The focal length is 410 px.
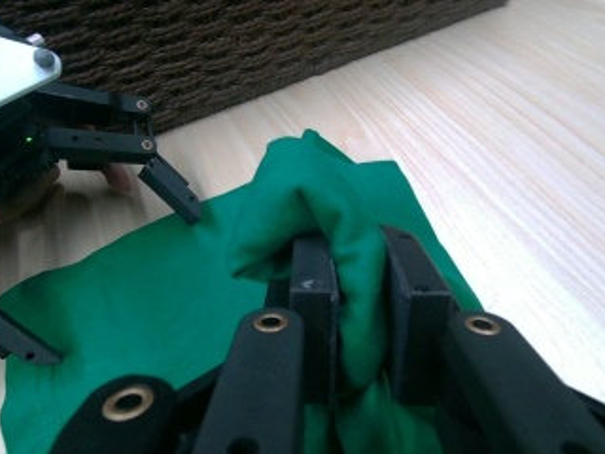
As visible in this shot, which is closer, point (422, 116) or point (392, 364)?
point (392, 364)

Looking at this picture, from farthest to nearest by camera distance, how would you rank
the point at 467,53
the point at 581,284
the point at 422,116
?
the point at 467,53
the point at 422,116
the point at 581,284

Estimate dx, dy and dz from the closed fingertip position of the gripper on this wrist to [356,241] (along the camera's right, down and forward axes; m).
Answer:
(0.000, -0.003, -0.023)

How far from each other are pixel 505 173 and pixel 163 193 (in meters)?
0.197

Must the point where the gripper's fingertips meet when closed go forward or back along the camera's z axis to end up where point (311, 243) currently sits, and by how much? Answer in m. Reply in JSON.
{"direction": "back", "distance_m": 0.019}

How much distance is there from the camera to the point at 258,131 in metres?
0.289

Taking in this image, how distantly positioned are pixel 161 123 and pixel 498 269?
236mm

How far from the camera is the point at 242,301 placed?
0.681ft

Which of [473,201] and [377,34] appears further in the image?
[377,34]

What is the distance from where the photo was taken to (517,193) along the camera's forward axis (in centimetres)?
22.8

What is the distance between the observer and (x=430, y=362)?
7.4cm

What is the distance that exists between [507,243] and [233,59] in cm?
20.9

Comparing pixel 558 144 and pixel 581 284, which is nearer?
pixel 581 284

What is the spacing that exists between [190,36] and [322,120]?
0.329 ft

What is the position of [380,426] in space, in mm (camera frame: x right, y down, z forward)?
(16, 41, 83)

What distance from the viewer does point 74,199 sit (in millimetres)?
270

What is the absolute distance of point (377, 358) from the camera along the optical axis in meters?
0.081

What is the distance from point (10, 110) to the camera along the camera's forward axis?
0.575 feet

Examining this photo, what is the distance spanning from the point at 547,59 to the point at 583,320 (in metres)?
0.213

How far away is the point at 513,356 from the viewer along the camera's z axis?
60 mm

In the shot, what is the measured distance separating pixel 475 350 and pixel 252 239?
0.057 metres

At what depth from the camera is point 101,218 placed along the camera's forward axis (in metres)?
0.256

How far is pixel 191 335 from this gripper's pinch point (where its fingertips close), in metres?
0.118

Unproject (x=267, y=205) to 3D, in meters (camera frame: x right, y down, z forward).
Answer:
(-0.008, -0.005, 0.097)

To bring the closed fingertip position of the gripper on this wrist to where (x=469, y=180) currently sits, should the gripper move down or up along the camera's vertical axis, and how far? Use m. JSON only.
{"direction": "up", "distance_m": 0.034}

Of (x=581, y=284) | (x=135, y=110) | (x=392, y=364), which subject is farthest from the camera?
(x=135, y=110)

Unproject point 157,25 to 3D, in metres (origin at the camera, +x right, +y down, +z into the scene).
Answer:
(-0.087, -0.122, 0.249)
